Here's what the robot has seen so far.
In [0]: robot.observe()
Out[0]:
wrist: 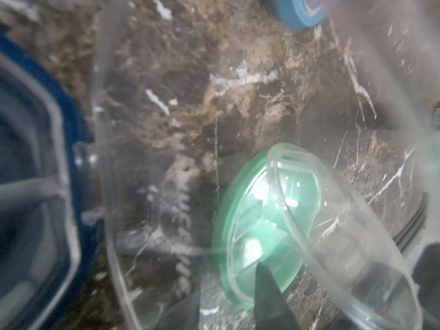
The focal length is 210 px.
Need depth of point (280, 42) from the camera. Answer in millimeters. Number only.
106
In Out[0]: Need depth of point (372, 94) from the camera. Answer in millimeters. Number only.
192
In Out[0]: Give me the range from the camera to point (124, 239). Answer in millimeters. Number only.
77
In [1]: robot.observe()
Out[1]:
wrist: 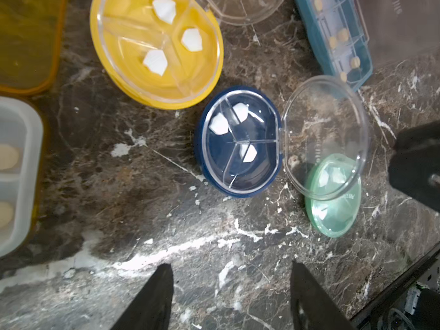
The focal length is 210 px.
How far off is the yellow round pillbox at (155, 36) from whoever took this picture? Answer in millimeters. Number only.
130
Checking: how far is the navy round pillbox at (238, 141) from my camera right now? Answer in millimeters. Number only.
158
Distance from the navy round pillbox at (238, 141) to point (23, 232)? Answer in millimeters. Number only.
125
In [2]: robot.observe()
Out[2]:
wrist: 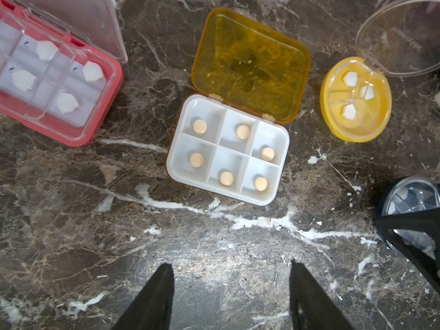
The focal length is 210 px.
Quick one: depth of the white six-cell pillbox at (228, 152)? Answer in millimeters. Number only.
185
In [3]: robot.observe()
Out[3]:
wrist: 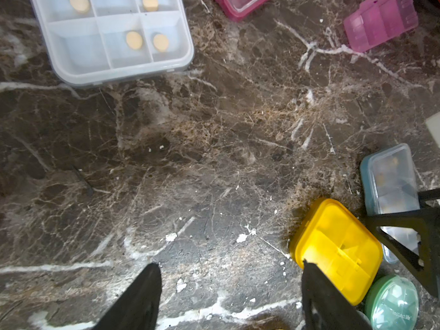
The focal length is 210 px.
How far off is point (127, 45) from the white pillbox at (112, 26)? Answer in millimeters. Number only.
14
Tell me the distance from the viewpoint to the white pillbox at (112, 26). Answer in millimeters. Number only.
148
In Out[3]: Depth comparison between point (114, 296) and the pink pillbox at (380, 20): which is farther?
pink pillbox at (380, 20)
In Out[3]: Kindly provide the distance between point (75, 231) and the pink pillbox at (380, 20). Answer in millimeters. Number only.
333
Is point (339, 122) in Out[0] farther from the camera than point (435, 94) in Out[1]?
No.
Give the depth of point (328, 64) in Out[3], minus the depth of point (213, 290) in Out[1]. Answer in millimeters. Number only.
52
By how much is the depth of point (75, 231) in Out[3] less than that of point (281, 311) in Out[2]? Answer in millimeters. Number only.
41
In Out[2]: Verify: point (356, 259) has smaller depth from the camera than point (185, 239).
No.
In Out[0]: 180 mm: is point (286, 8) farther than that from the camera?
No.
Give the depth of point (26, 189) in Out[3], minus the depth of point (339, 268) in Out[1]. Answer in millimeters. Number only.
-88
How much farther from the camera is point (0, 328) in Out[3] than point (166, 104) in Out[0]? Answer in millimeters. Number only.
77
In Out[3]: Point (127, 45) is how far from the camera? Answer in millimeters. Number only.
155
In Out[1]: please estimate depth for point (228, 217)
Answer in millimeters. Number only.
169
